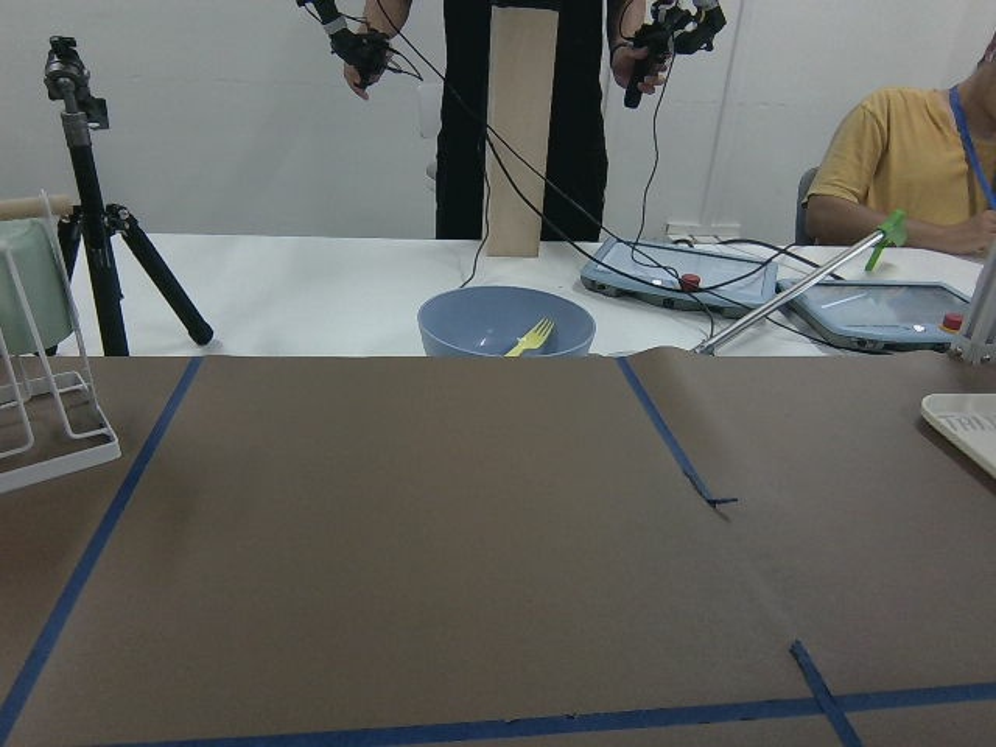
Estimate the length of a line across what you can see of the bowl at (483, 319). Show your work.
Real span ~ 19.5 cm
Edges: (419, 320), (593, 322)
Span in pixels = sqrt((593 - 419)**2 + (322 - 320)**2) = 174 px
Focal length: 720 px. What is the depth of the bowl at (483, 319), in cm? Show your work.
Depth = focal length * real span / span in pixels = 720 * 19.5 / 174 = 80.7 cm
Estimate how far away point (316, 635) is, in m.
0.391
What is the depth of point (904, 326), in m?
1.014
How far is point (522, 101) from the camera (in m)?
1.153
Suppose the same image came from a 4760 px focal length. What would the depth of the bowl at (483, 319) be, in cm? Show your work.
Depth = focal length * real span / span in pixels = 4760 * 19.5 / 174 = 533.4 cm
